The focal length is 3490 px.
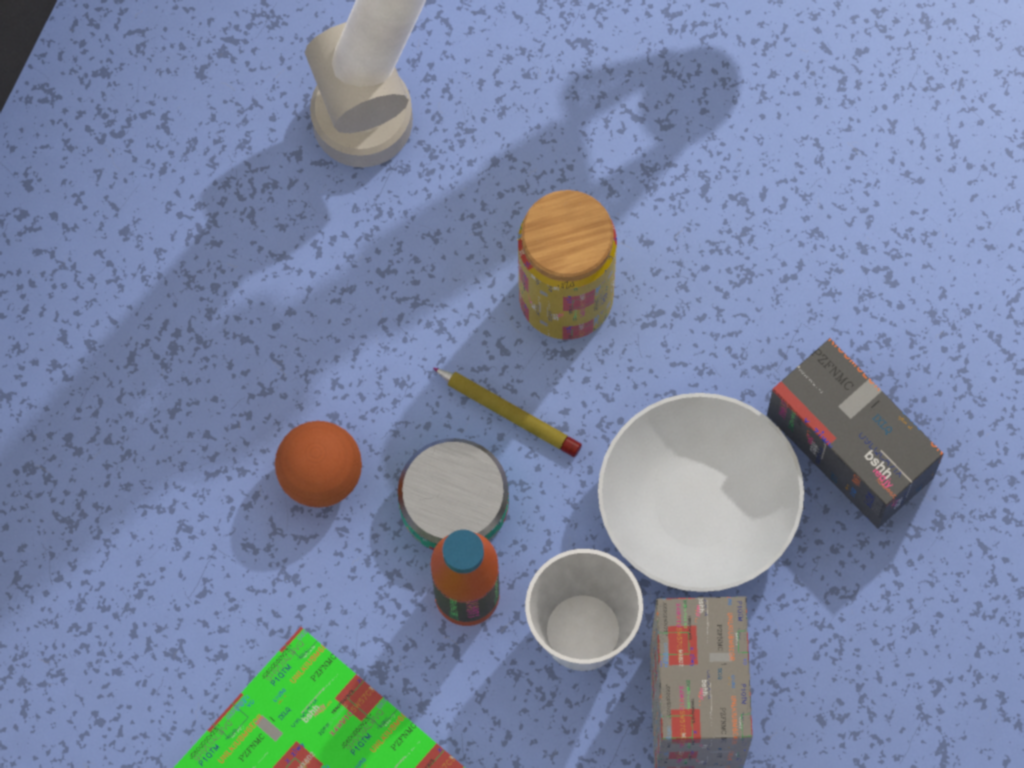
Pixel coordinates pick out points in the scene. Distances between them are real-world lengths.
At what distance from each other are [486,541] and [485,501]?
0.09 m

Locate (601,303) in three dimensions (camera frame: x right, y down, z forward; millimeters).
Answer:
(69, -62, 2677)

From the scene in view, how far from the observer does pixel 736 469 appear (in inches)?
106.22

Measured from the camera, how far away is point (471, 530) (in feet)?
8.71

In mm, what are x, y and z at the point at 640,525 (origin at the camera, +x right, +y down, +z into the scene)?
(99, 109, 2681)

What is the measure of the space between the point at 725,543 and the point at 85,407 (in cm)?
50.9

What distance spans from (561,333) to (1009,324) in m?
0.35

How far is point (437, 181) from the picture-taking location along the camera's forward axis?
2.77 meters

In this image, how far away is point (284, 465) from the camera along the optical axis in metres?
2.65

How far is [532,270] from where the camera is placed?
2608 mm

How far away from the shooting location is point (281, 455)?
265.5 cm

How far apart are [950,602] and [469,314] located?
436mm

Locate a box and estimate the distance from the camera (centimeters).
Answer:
(700, 683), 248.6 centimeters

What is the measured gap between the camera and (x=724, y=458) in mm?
2700

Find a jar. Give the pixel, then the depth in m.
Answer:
(566, 264), 2.590 m

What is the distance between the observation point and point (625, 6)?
281.5cm
